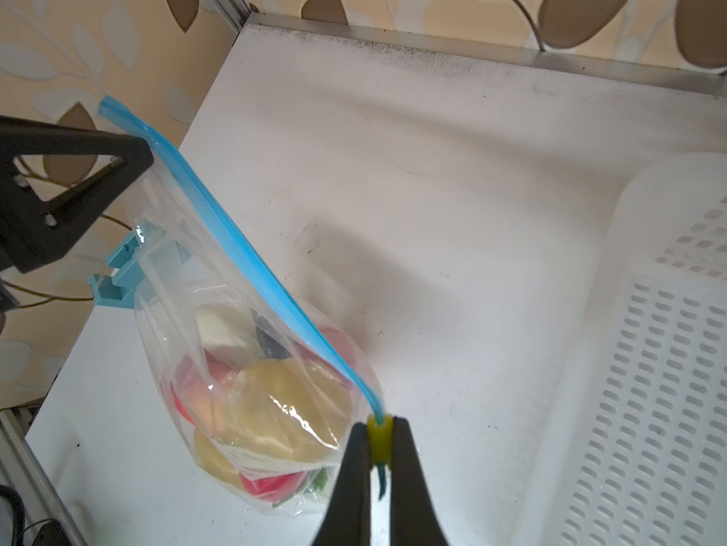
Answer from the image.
- checking depth order, the surface at (679, 413) or the surface at (625, 88) nearer the camera?
- That's the surface at (679, 413).
- camera to the surface at (483, 27) distance pls
Give it in m. Round it.
- I'd say 0.35 m.
- Q: distance between the yellow slider at (379, 439) and the surface at (108, 496), in m? Round it.
- Close to 0.51 m.
- Depth comparison between the yellow slider at (379, 439) and the surface at (670, 311): which is farther?
- The more distant is the surface at (670, 311).
- What is the depth value of the surface at (108, 496), in m? Round it.
- It's 0.41 m away.
- The surface at (336, 158) or the surface at (704, 287), which one's closer?
- It looks like the surface at (704, 287) is nearer.
- how far is the surface at (336, 158) from the surface at (670, 311) in real life
Give it in m. Round it.
- Roughly 0.36 m.
